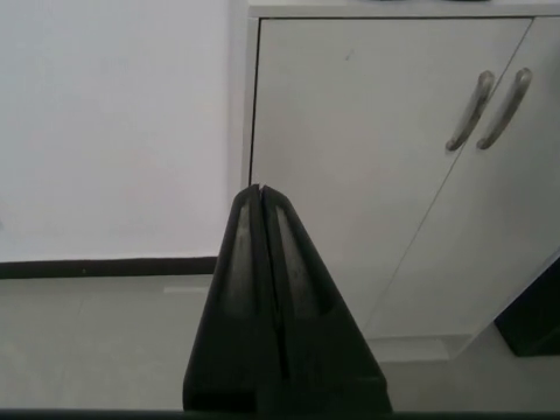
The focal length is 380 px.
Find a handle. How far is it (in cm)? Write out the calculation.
Position in the image: (485, 81)
Edge pixels: (453, 151), (491, 72)
Apparent span = √((491 - 453)² + (151 - 72)²) = 88 px
Physical span ≈ 8.2 cm
Depth = focal length × physical span / apparent span = 380 × 8.2 / 88 = 35.4 cm
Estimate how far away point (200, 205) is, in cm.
80.0
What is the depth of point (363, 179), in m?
0.42
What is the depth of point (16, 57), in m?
0.57
